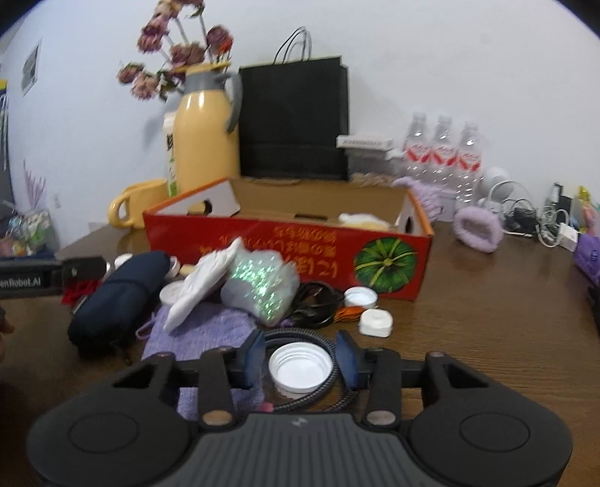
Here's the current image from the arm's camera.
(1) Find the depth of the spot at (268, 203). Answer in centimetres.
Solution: 49.0
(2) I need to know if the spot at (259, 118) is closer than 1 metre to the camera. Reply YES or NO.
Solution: YES.
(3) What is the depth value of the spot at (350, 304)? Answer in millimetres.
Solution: 242
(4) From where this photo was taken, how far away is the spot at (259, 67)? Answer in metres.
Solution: 0.502
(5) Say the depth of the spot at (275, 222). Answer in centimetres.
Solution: 25.5
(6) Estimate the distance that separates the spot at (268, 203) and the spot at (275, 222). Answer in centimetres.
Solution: 24.9
